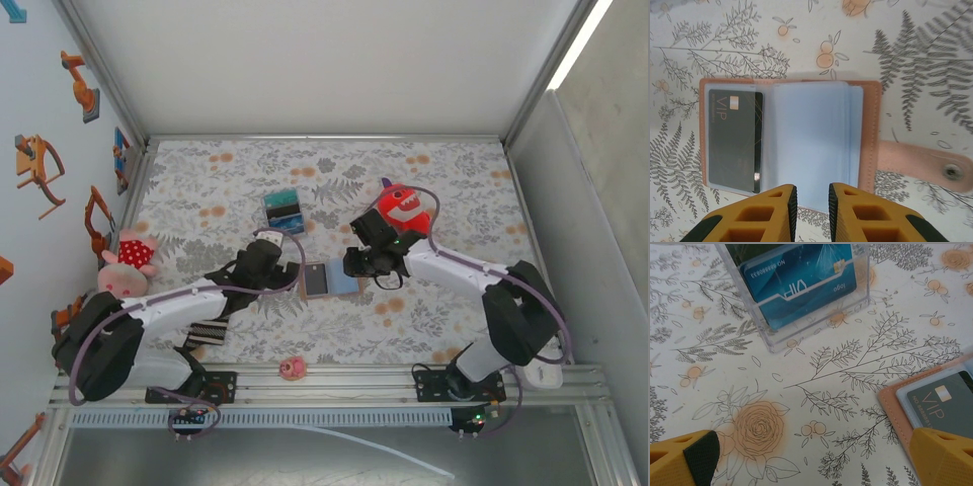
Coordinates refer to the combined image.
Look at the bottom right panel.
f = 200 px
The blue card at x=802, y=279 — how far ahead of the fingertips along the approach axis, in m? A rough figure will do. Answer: 0.10 m.
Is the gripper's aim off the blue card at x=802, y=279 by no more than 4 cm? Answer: No.
